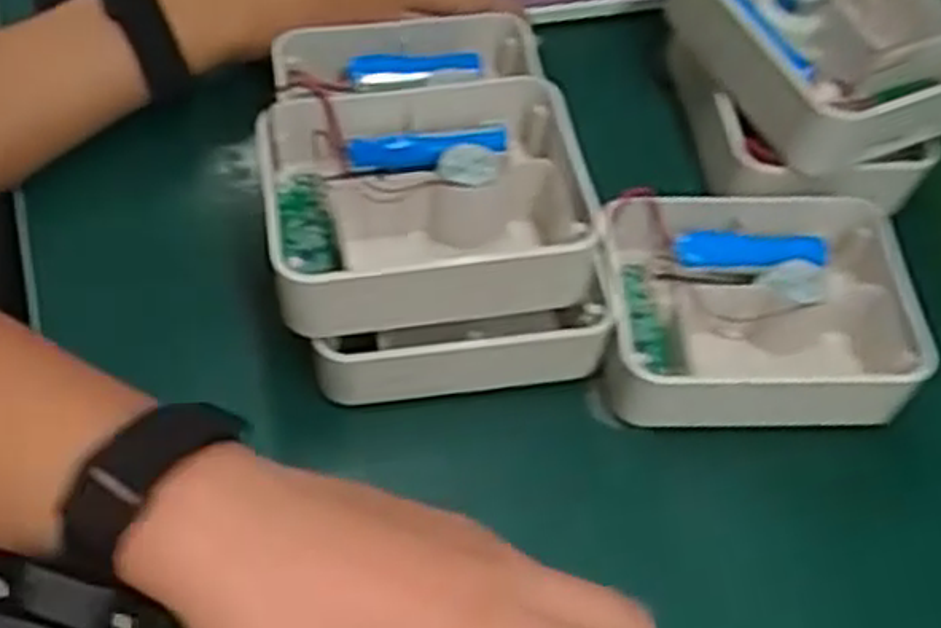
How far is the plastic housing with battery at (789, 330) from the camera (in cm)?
47.4
